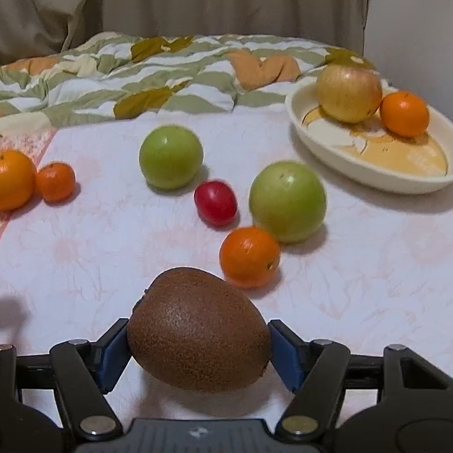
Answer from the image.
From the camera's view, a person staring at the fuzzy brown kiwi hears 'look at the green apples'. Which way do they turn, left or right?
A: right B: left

A: right

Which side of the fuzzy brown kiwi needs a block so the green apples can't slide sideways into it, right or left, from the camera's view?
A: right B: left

A: right

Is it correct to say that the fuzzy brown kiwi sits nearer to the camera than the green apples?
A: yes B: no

A: yes

